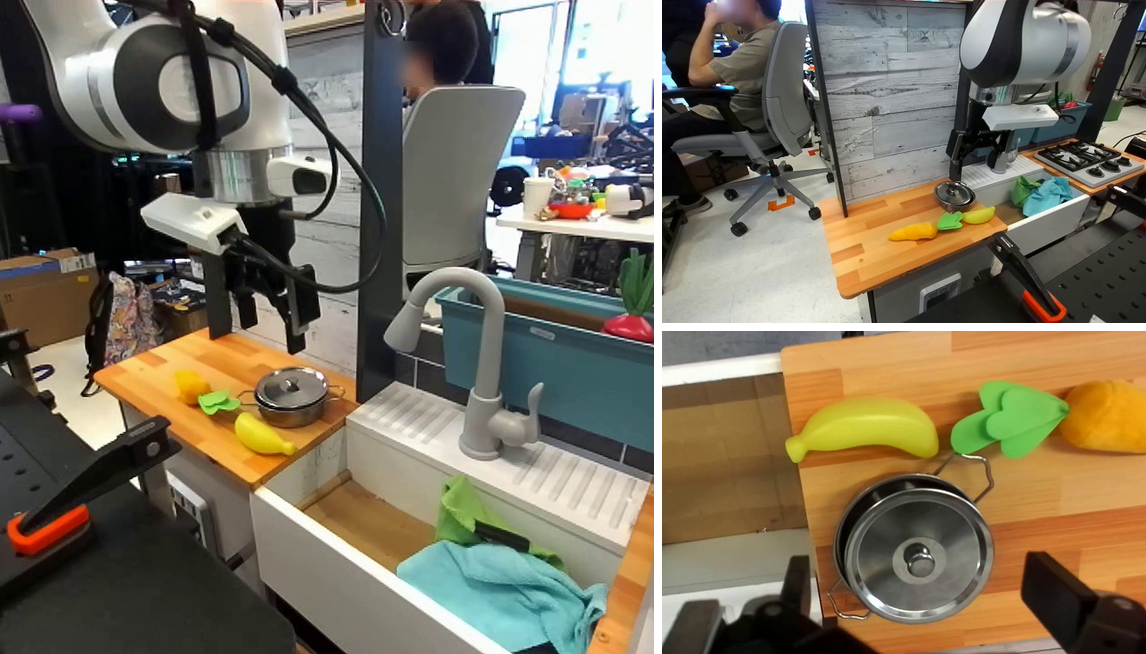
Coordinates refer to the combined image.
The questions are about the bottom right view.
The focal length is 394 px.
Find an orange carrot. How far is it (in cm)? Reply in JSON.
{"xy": [1125, 420], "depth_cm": 23.3}
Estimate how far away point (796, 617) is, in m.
0.109
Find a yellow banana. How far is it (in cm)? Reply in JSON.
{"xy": [873, 428], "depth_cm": 24.1}
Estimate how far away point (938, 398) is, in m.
0.257
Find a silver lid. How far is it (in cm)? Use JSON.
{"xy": [878, 546], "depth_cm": 26.3}
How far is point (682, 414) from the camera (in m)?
0.349
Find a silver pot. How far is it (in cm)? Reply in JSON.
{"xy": [842, 535], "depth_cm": 26.6}
